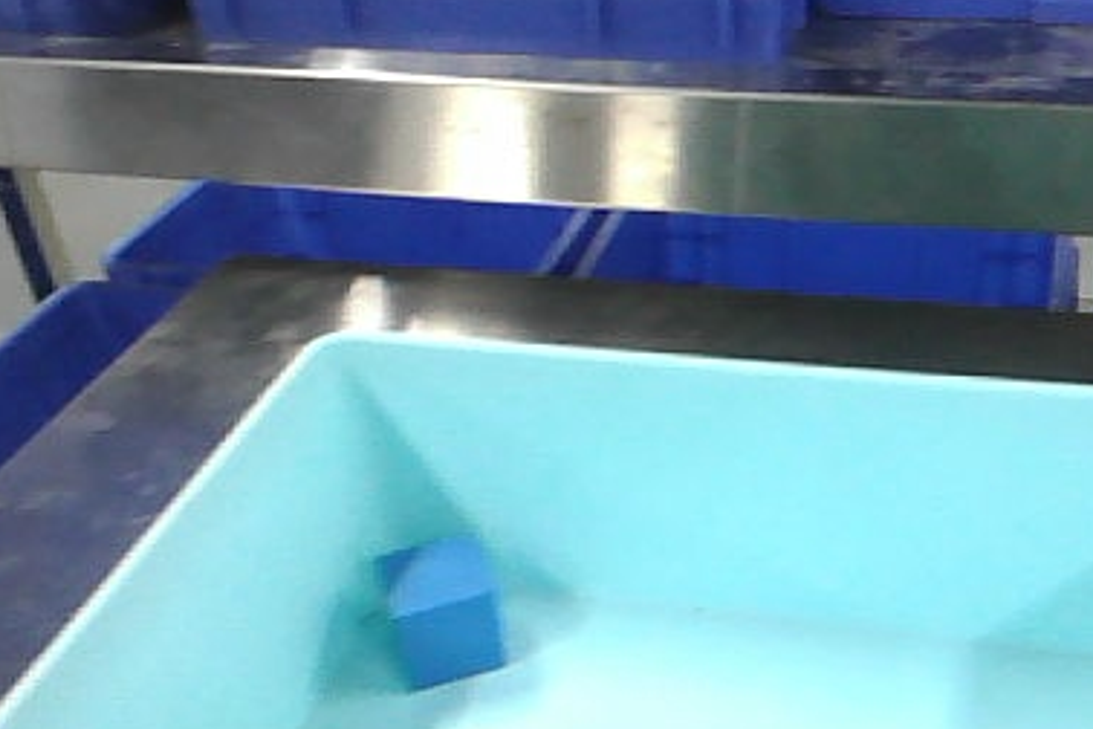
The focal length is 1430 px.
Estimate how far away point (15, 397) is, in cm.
120.5
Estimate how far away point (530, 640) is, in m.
0.50
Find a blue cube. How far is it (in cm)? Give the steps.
Position in the image: (438, 585)
Edges: (427, 545), (462, 677)
Size in the image = √((462 − 427)² + (677 − 545)²) = 137 px
Physical size ≈ 4.6 cm
Distance from the camera = focal length × physical size / size in the image = 1430 × 4.6 / 137 = 48.0 cm
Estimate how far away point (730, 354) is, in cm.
65.5
